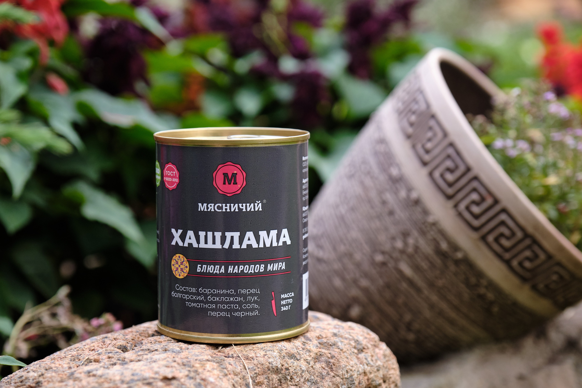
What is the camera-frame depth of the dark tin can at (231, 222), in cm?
66.4
